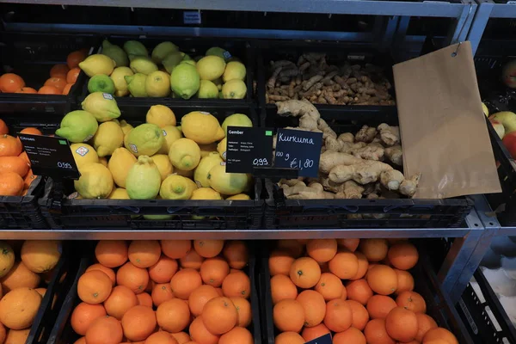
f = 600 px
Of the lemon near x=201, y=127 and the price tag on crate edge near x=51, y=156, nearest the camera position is the price tag on crate edge.
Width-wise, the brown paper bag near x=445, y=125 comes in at 16 centimetres.
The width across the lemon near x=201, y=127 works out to 6 centimetres.
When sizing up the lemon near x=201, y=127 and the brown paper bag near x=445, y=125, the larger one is the brown paper bag.
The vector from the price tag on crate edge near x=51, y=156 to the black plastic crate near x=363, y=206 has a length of 57 centimetres.
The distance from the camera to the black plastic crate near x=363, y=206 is 113 centimetres.
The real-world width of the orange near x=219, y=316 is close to 7 centimetres.
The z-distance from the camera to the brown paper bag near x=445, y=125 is 118 centimetres.
